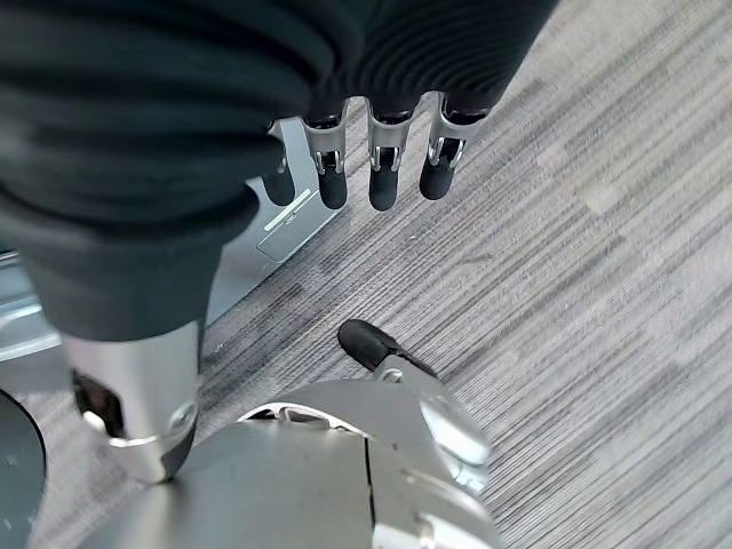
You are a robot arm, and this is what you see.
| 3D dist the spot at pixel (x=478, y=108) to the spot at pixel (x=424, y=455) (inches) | 5.1 |
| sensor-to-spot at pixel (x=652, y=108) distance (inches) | 22.1 |
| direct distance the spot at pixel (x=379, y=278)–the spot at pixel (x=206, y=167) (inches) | 21.7 |
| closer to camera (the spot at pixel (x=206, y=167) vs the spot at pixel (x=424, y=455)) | spot at pixel (x=206, y=167) |
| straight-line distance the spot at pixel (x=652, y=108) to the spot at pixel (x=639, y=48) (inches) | 4.4 |
